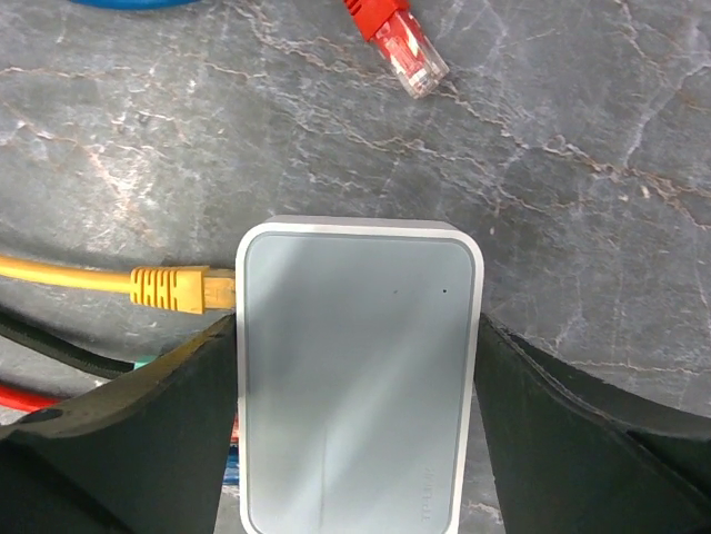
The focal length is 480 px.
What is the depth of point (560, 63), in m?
0.14
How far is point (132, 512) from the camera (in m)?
0.08
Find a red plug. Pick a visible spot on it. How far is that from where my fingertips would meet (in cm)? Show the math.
Where the fingertips would meet: pixel (358, 324), depth ~ 14.9 cm
Red plug: pixel (389, 27), depth ~ 13.9 cm
Ahead = object depth - fingertip depth = 13.9 - 14.9 = -1.0 cm
Right of the fingertips ~ 0.9 cm
Down from the fingertips ~ -8.7 cm
Total distance = sqrt(ahead**2 + right**2 + down**2) = sqrt((-1.0)**2 + 0.9**2 + (-8.7)**2) = 8.8 cm
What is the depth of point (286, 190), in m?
0.15
